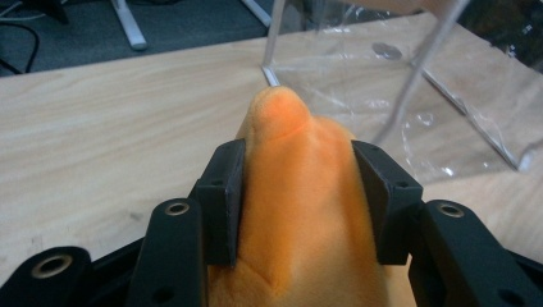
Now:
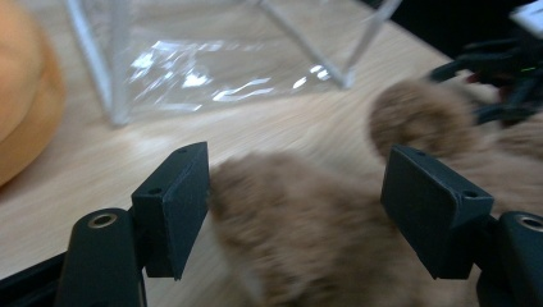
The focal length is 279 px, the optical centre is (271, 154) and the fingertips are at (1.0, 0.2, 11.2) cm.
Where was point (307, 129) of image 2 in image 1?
[488, 218]
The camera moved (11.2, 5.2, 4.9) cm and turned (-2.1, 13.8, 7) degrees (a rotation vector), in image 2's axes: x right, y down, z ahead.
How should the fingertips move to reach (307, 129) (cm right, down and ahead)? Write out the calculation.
In image 1: (488, 218)
Lens distortion: small
Without the rotation = (488, 218) rotated by (2.1, -13.8, -7) degrees = (399, 180)
Disparity in x = 399 - 307 = 92 px
Pixels from centre = 399 - 271 = 128 px
Depth = (focal length * move right - pixels from centre * move ahead) / disparity = (279 * 11.2 - 128 * 4.9) / 92 = (3124.8 - 627.2) / 92 = 2497.6 / 92 = 27.1 cm
Right of the camera = (x - centre x) * depth / focal length = (307 - 271) * 27.1 / 279 = 3.5 cm
Down from the camera = (y - centre y) * depth / focal length = (129 - 154) * 27.1 / 279 = -2.4 cm
Offset = (right, down, depth) - fingertips = (3.5, -2.4, 27.1) - (1.0, 0.2, 11.2) = (2.5, -2.6, 15.9) cm
Between the fingers? no
